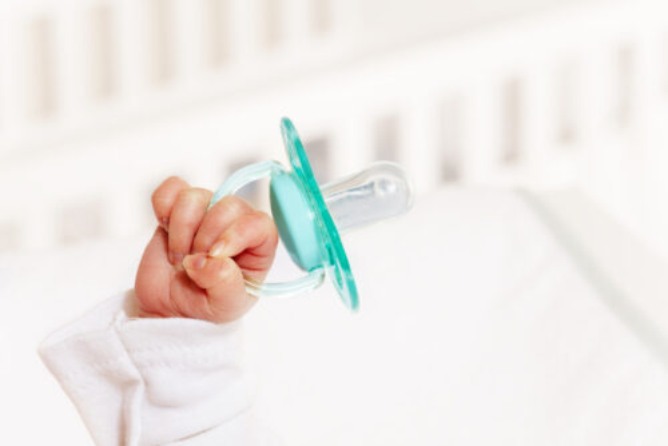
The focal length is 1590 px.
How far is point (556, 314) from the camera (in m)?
0.478
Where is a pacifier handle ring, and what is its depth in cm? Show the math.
Pixel: (253, 285)
Edge pixels: (241, 168), (290, 295)
Span in pixels = sqrt((290 - 241)**2 + (295 - 168)**2) = 136 px
True span ~ 3.2 cm
Depth = focal length * true span / span in pixels = 1590 * 3.2 / 136 = 37.4 cm
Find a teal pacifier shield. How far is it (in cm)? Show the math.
Pixel: (318, 222)
Edge pixels: (281, 120), (352, 309)
Span in pixels = sqrt((352 - 281)**2 + (309 - 120)**2) = 202 px
True span ~ 4.3 cm
Depth = focal length * true span / span in pixels = 1590 * 4.3 / 202 = 33.8 cm
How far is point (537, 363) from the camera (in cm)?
46.0
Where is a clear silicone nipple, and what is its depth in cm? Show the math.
Pixel: (369, 195)
Edge pixels: (329, 208), (410, 183)
Span in pixels = sqrt((410 - 329)**2 + (208 - 183)**2) = 85 px
True span ~ 1.9 cm
Depth = focal length * true span / span in pixels = 1590 * 1.9 / 85 = 35.5 cm
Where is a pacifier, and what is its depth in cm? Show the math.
Pixel: (321, 214)
Edge pixels: (209, 206), (412, 200)
Span in pixels = sqrt((412 - 209)**2 + (206 - 200)**2) = 203 px
True span ~ 4.5 cm
Depth = focal length * true span / span in pixels = 1590 * 4.5 / 203 = 35.2 cm
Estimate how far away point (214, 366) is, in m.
0.398
